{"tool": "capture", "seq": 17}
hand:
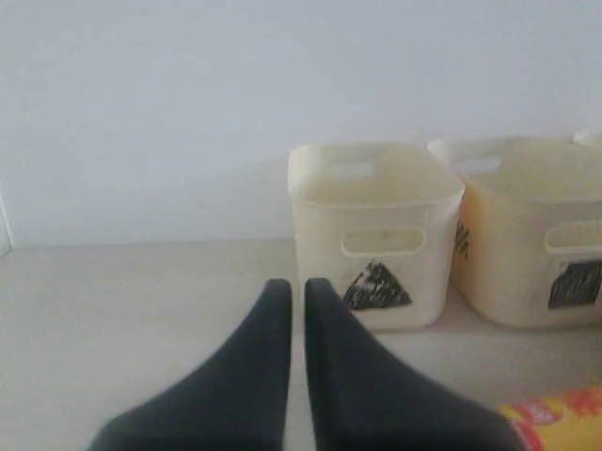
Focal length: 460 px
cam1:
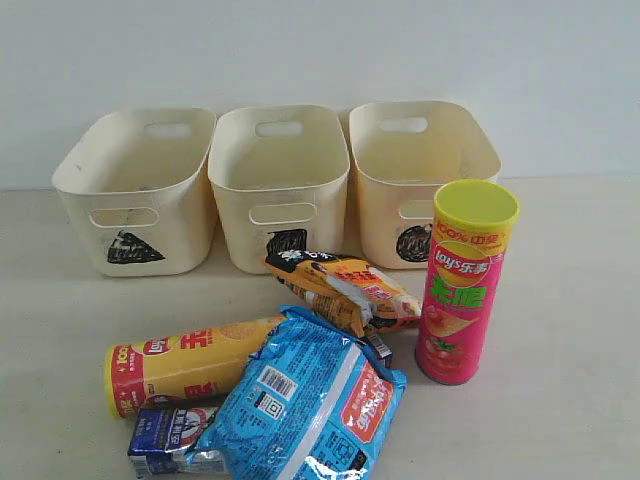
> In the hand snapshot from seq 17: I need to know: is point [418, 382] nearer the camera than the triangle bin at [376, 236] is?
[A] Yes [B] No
A
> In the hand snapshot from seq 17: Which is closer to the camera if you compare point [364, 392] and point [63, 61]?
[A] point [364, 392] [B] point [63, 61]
A
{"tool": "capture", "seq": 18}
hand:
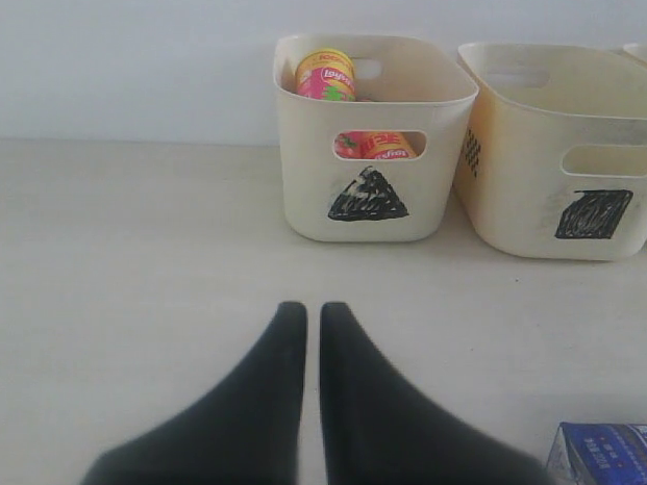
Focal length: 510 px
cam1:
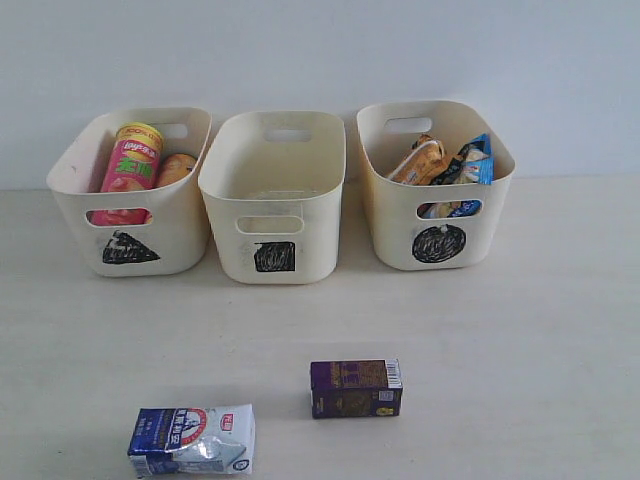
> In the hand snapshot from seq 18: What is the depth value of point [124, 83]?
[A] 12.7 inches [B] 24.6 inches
B
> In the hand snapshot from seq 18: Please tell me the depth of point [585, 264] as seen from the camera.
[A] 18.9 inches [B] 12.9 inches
A
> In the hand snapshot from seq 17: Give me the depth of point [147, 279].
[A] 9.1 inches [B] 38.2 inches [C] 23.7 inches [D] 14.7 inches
C
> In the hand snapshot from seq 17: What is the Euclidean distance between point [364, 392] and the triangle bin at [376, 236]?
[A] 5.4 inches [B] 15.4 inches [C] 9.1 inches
B
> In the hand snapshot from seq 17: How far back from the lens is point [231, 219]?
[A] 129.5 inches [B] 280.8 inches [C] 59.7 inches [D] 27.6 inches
D
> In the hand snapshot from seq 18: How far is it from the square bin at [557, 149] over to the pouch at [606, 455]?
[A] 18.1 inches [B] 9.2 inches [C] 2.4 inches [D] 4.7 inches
B
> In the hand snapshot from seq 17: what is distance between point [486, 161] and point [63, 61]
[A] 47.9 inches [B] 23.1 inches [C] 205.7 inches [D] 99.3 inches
B
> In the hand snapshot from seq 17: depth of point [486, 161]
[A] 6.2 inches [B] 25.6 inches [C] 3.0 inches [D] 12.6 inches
B
